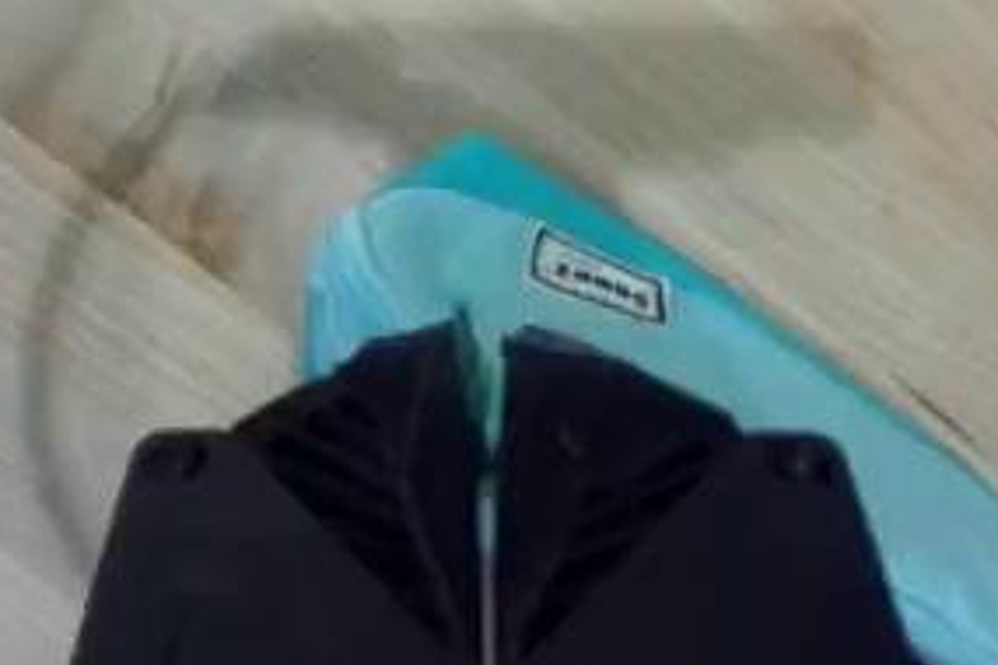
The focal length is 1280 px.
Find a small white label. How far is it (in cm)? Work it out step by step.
Pixel: (576, 271)
Edge pixels: (533, 252), (668, 311)
Span in the image = sqrt((668 - 533)^2 + (311 - 252)^2) = 147 px
Physical span ≈ 3.4 cm
Distance from the camera = focal length * physical span / span in the image = 1280 * 3.4 / 147 = 29.6 cm
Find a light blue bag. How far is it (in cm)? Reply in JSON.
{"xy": [481, 246], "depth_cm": 26.6}
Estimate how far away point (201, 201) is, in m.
0.332
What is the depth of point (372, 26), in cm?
33.1
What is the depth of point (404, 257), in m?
0.253
